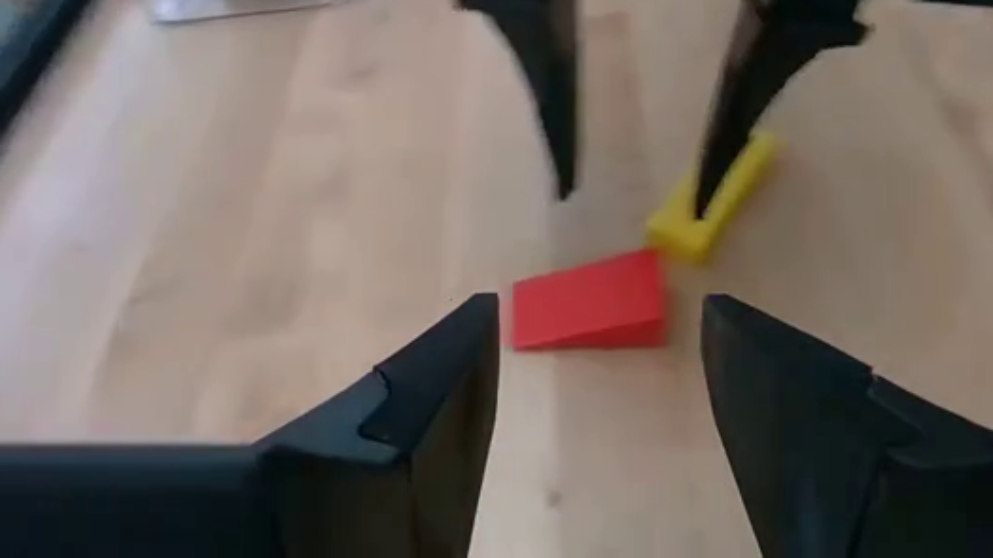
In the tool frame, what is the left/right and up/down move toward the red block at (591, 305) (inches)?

In the tool frame, pointing the fingers straight at the red block at (591, 305) calls for a shift of 0.2 in right and 2.0 in down.

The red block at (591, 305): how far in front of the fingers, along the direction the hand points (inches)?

The forward distance from the fingertips along the gripper's axis to the red block at (591, 305) is 4.3 in.

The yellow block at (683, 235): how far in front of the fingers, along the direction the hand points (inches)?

The forward distance from the fingertips along the gripper's axis to the yellow block at (683, 235) is 5.2 in.

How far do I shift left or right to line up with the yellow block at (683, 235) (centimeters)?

Measured left/right from the fingertips, the yellow block at (683, 235) sits 4.3 cm right.

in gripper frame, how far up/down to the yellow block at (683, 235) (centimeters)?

The up/down offset of the yellow block at (683, 235) from the tool axis, in the gripper's own frame, is 3.2 cm down.

